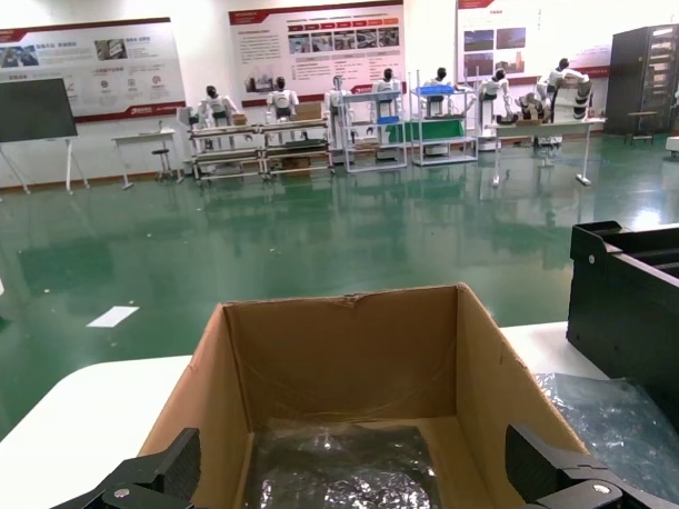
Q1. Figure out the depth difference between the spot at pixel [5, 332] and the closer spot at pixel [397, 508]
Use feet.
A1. 7.5 feet.

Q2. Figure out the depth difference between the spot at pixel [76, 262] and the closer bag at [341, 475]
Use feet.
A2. 10.8 feet.

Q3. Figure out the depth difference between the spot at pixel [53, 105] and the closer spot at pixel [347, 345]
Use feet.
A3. 17.6 feet.

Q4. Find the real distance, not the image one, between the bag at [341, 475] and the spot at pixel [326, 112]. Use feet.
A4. 21.6 feet.

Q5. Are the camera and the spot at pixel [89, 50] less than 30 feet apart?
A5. Yes.

